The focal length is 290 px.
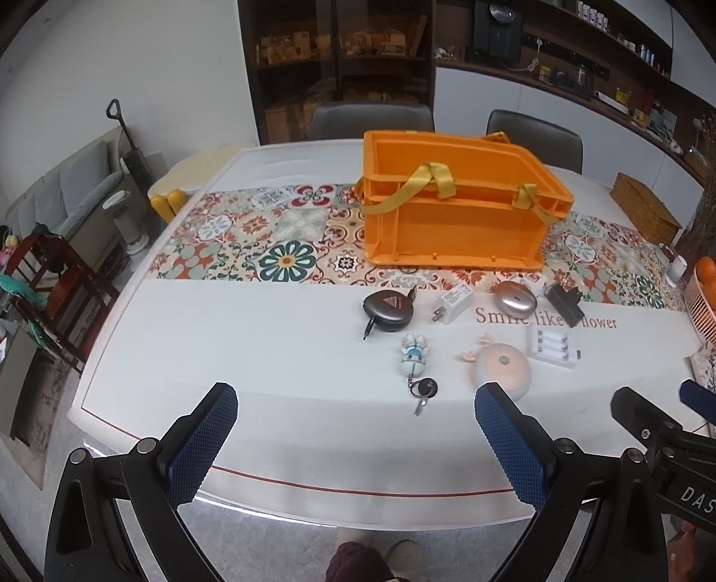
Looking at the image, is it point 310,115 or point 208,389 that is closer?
point 208,389

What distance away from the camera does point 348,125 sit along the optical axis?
2.550 feet

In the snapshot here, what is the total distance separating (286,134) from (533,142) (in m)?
1.165

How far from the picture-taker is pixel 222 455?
0.246 metres

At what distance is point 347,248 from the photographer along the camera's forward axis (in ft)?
1.476

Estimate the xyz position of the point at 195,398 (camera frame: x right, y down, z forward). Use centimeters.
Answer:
(-19.4, 12.6, 28.9)

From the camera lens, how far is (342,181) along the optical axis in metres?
0.604

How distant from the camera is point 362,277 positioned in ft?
1.337

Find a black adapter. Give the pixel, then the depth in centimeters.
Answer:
(565, 303), 33.9 centimeters

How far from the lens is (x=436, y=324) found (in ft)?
1.152

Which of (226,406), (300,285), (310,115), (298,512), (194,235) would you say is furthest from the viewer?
(310,115)

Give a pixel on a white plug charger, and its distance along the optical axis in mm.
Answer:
(453, 303), 327 mm

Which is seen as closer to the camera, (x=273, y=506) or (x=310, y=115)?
(x=273, y=506)

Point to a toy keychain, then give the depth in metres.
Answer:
(414, 358), 0.295 metres

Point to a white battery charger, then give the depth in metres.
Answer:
(550,344), 0.314 metres

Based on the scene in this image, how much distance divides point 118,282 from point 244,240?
179.1cm

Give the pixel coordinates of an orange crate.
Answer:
(458, 214)

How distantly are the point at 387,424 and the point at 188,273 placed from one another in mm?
394

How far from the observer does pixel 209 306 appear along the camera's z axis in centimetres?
38.1

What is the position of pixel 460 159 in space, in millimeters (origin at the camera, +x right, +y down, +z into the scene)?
(178, -231, 445)

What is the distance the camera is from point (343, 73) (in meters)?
1.382

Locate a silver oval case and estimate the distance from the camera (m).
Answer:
[514, 298], 0.340 m

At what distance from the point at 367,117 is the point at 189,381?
0.820 meters
